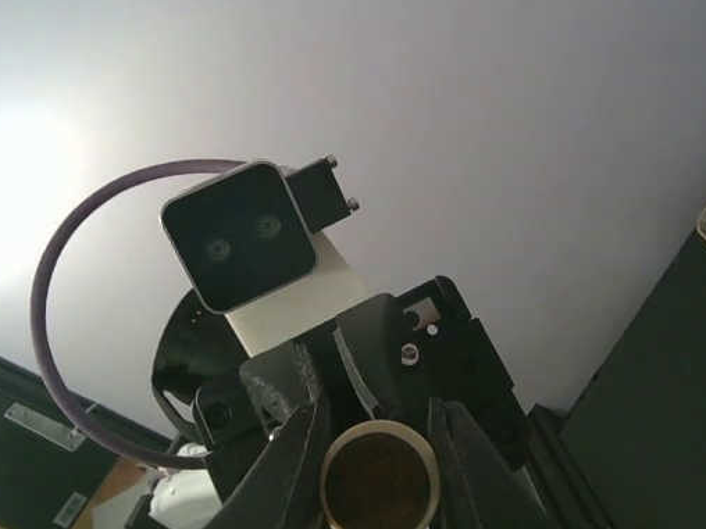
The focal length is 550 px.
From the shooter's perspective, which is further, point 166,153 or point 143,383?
point 143,383

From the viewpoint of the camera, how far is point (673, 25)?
1.989ft

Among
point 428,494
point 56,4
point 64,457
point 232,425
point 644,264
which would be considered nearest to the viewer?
point 428,494

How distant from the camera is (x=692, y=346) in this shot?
20.01 inches

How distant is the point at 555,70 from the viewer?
24.48 inches

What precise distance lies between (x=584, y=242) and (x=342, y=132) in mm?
329

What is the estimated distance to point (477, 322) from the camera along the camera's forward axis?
19.5 cm

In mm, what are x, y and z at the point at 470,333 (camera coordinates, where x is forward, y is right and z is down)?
(194, 42, 25)

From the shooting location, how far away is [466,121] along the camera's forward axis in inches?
25.16

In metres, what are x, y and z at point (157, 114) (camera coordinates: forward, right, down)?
(0.643, -0.232, -0.179)

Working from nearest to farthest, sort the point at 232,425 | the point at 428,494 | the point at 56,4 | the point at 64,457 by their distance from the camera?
the point at 428,494, the point at 232,425, the point at 56,4, the point at 64,457

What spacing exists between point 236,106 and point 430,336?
20.64 inches

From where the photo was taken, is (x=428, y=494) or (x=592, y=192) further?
(x=592, y=192)

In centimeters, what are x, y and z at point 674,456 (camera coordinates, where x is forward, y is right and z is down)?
(46.8, 27.9, 16.6)

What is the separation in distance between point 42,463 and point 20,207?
0.369 m

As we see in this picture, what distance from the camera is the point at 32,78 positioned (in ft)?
2.081

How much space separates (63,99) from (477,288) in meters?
0.553

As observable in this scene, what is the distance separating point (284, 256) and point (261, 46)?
20.02 inches

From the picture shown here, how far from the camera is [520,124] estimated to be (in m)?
0.638

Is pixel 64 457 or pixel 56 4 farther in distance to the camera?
pixel 64 457

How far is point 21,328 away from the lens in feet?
2.363

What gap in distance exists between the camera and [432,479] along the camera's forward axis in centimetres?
7.8

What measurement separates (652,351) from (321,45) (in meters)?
0.494
